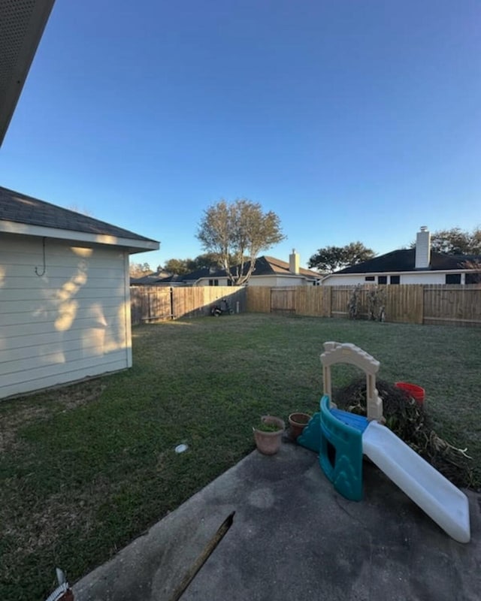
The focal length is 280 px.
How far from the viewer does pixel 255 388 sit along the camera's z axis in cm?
396

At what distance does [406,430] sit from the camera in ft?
7.53

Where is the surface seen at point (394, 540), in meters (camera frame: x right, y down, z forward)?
(0.84, 1.32, 1.53)

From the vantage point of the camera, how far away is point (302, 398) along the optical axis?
360cm

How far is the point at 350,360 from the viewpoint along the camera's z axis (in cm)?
222

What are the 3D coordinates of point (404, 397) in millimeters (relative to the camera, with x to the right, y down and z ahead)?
(1418, 834, 2414)

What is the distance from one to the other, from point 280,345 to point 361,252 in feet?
89.8

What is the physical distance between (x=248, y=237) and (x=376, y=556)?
21171 mm

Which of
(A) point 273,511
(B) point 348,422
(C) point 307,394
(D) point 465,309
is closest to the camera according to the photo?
(A) point 273,511

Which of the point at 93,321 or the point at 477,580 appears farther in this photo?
the point at 93,321

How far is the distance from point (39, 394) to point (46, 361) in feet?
1.47

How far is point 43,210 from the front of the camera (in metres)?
4.25

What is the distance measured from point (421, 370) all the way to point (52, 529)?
5.24 meters

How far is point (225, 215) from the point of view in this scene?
21062 millimetres

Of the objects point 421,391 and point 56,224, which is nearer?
point 421,391

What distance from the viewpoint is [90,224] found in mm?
4527

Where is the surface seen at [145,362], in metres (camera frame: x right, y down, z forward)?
(-1.88, 1.22, 5.52)

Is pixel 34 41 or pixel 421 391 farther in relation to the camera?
pixel 421 391

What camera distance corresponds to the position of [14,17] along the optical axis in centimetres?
125

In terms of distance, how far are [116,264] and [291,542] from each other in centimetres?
454

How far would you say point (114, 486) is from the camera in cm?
204

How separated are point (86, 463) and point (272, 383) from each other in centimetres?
256

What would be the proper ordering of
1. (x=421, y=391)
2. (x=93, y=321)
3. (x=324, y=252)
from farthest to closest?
(x=324, y=252), (x=93, y=321), (x=421, y=391)
